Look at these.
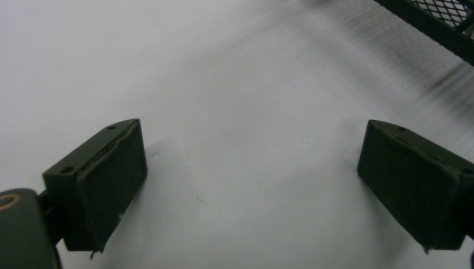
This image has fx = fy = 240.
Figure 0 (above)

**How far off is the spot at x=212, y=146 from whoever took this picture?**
Close to 13.5 centimeters.

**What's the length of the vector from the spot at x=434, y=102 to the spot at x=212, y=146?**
Approximately 14.3 centimeters.

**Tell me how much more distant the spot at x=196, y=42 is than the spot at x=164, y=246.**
Around 5.0 centimeters deeper.

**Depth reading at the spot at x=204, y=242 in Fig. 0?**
The spot at x=204, y=242 in Fig. 0 sits about 11.6 centimeters away.

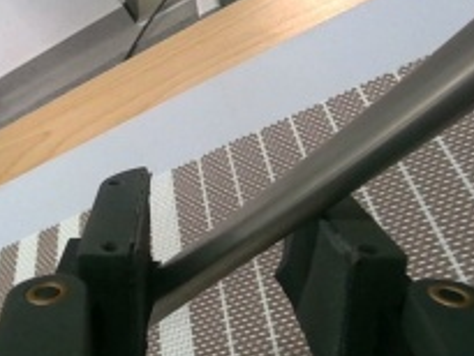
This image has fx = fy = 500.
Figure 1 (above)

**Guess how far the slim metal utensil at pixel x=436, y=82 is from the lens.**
Maybe 7.4 centimeters.

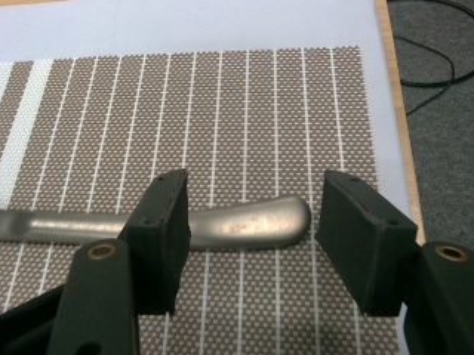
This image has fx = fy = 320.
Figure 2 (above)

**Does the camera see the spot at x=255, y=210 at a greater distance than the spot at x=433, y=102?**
nope

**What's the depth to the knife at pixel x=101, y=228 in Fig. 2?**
Estimated at 12.0 centimeters.

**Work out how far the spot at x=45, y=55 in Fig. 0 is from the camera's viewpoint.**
Close to 15.8 centimeters.

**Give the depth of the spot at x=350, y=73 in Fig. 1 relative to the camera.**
The camera is 19.0 centimeters from the spot at x=350, y=73 in Fig. 1.

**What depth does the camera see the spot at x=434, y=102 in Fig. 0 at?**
Roughly 15.3 centimeters.

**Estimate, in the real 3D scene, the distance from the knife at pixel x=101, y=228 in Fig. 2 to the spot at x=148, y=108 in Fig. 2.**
It comes to 5.9 centimeters.

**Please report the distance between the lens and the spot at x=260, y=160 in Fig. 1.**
Roughly 18.3 centimeters.

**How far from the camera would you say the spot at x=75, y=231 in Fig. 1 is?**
The camera is 20.2 centimeters from the spot at x=75, y=231 in Fig. 1.

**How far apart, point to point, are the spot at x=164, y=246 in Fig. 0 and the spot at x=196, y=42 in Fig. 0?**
They're about 12.6 centimeters apart.

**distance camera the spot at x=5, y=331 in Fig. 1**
It's roughly 6.2 centimeters from the lens.

